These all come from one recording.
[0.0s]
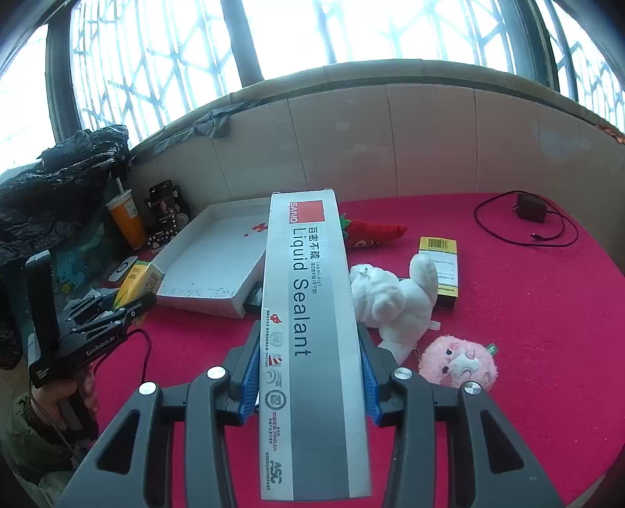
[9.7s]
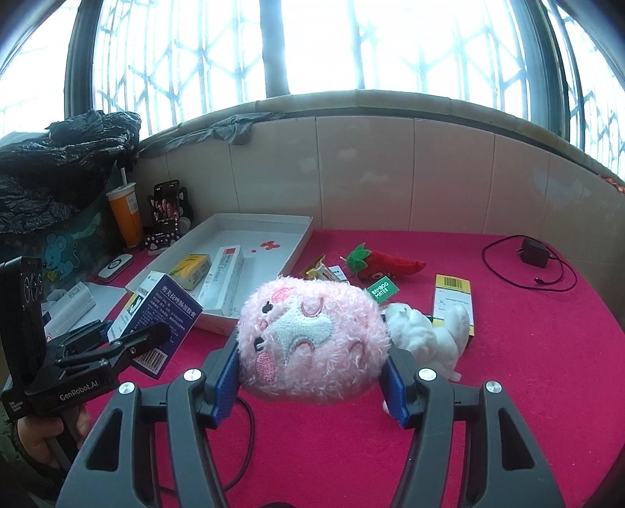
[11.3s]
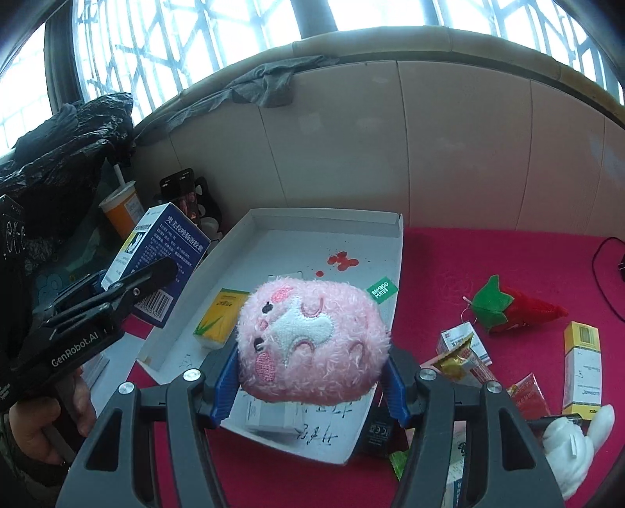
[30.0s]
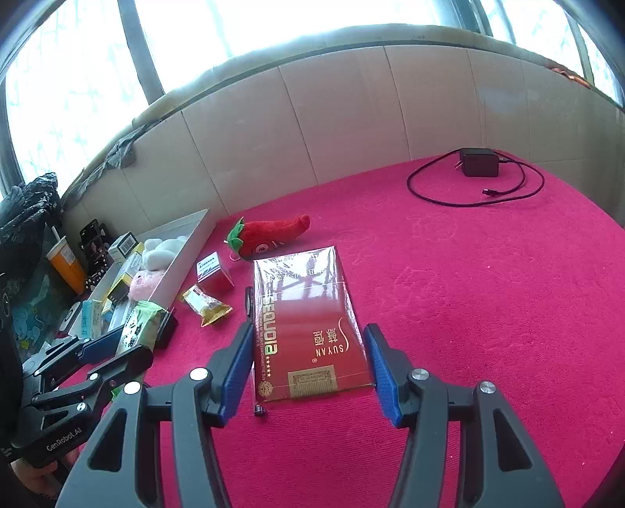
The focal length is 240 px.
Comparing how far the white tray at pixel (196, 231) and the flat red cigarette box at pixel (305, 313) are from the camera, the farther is the white tray.
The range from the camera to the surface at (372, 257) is 9.9 inches.
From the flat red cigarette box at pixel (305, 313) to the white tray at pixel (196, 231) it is 13.2 inches.
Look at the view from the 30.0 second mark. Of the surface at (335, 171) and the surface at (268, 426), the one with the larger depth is the surface at (335, 171).
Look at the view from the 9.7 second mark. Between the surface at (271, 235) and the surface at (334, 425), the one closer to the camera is the surface at (334, 425).
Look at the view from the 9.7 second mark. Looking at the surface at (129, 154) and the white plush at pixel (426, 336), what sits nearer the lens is the white plush at pixel (426, 336).
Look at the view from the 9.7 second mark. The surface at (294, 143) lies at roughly 17.7 inches from the camera.
